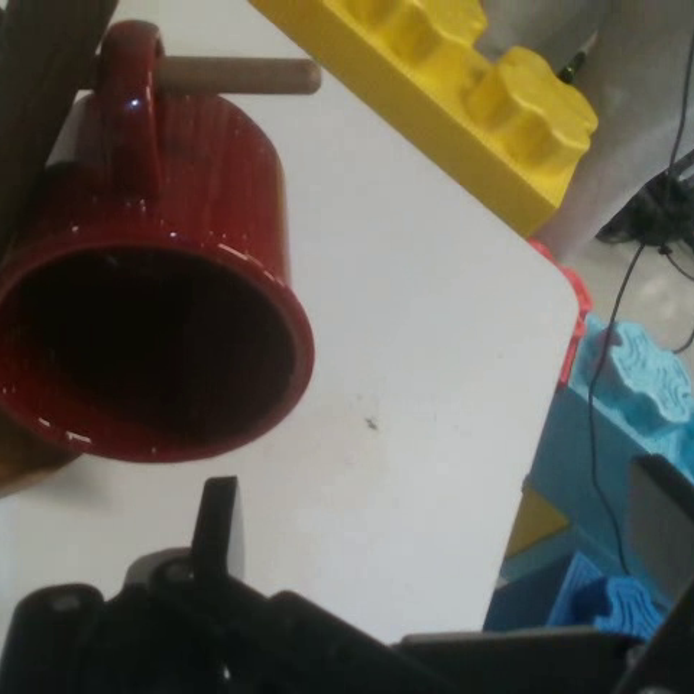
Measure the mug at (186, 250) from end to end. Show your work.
Real size ≈ 12.0 cm
Edge pixels: (88, 452), (250, 121)
Size in the image = √((250 - 88)² + (452 - 121)²) = 369 px
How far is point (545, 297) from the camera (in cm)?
55.7
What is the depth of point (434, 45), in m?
0.825
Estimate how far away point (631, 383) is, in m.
0.953
